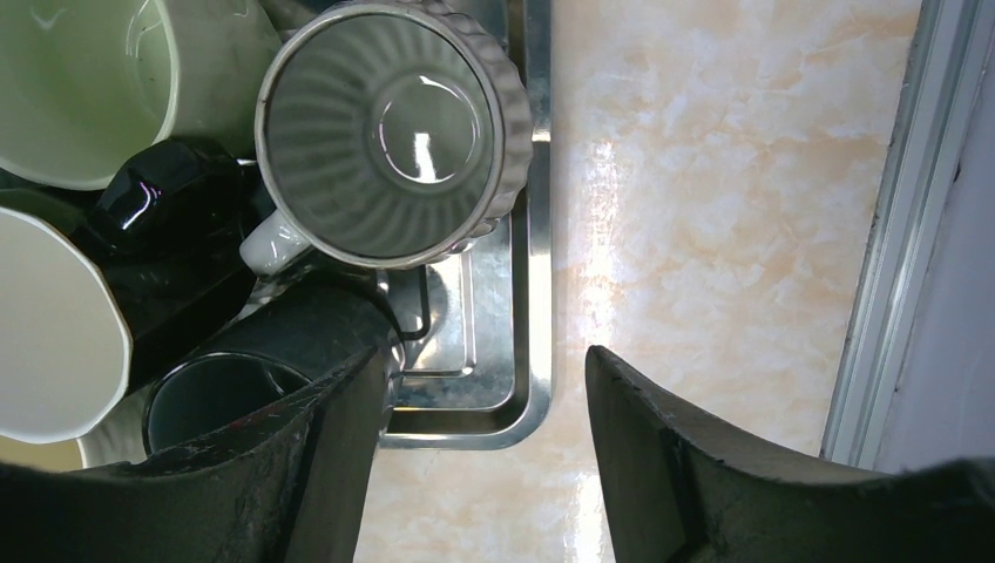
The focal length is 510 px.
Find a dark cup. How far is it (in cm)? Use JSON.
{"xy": [281, 348], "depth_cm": 19.5}
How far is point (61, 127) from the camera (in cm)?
19.2
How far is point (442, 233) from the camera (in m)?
0.237
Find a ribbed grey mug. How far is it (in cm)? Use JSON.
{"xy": [396, 116], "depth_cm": 23.7}
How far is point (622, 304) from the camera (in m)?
0.265
